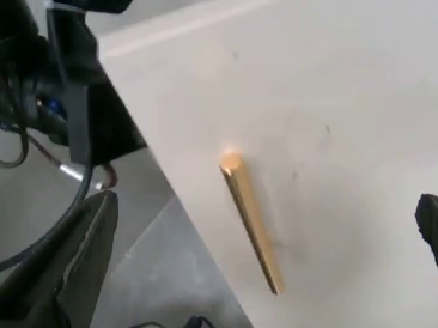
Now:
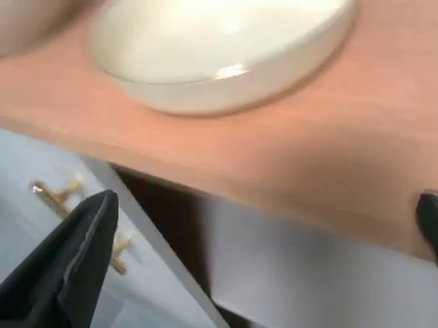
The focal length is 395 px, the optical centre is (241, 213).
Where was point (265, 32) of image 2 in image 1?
out of view
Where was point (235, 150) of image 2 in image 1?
out of view
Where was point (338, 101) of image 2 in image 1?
out of view
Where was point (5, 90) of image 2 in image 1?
out of view
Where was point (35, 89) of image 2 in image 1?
out of view
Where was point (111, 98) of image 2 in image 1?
out of view
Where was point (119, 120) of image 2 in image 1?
out of view
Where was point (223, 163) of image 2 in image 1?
out of view
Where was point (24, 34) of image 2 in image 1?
out of view
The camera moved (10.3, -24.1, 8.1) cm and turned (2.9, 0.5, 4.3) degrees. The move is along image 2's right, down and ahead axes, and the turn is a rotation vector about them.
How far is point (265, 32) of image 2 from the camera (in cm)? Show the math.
In image 1: out of view, so can't triangulate
Estimated depth ≈ 22.1 cm
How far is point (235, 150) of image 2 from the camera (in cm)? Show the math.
In image 1: out of view, so can't triangulate
Estimated depth ≈ 16.5 cm
